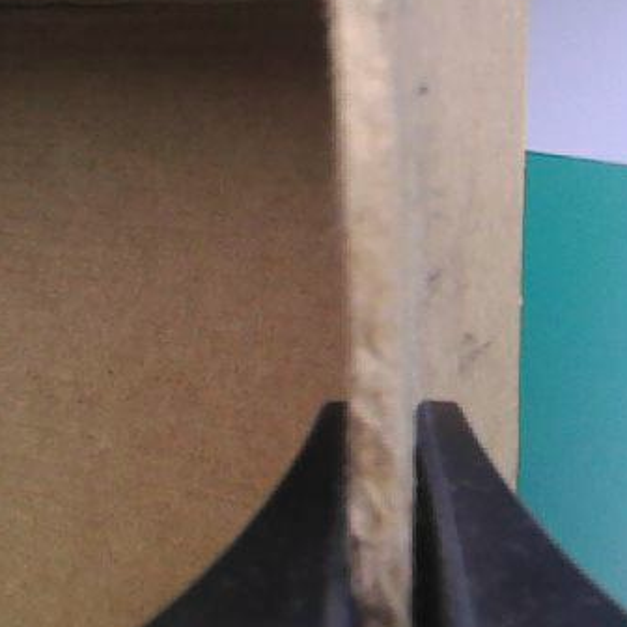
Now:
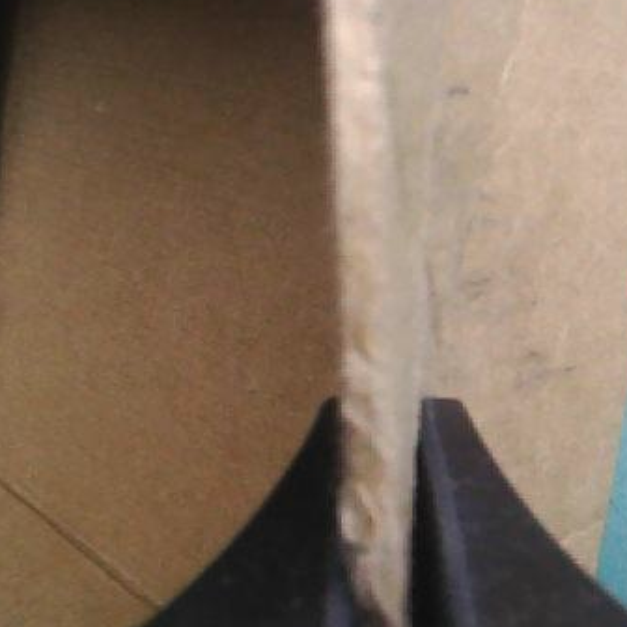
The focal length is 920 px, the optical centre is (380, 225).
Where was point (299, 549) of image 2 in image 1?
on the gripper
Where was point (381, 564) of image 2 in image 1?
moved
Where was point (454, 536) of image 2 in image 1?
on the gripper
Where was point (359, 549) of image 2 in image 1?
moved
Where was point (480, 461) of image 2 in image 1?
on the gripper
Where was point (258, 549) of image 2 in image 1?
on the gripper
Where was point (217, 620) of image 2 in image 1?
on the gripper
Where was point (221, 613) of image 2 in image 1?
on the gripper
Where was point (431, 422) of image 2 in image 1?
on the gripper
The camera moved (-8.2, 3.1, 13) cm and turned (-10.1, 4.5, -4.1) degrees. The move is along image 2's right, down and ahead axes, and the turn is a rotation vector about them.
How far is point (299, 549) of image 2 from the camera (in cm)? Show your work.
Match in image 1: it moves with the camera, so can't triangulate
Depth ~ 8.3 cm
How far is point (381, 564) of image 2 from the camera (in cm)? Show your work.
Match in image 1: it moved, so can't triangulate
Depth ~ 8.8 cm
